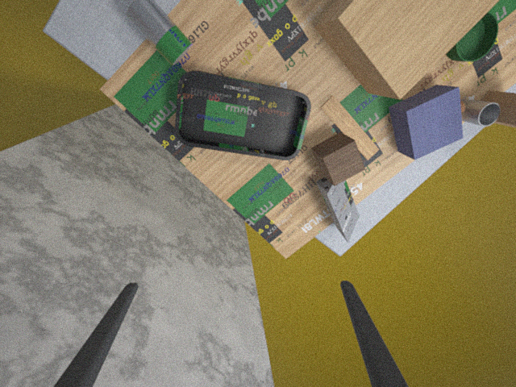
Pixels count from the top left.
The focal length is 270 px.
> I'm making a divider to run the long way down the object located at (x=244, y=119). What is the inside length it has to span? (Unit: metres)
about 0.151 m
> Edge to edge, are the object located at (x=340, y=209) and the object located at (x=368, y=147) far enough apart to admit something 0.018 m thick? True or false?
true
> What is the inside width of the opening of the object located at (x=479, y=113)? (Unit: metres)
about 0.028 m
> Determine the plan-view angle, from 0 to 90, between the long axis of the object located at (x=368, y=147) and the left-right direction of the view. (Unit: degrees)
about 44°
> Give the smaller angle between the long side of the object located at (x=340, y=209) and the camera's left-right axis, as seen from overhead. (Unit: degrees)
about 63°
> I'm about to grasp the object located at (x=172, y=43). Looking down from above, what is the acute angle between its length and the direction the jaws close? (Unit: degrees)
about 49°
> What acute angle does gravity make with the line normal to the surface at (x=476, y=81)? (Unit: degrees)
about 0°
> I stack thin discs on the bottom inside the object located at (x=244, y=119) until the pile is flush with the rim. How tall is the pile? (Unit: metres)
about 0.020 m
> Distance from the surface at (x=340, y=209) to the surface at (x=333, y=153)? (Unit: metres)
about 0.095 m
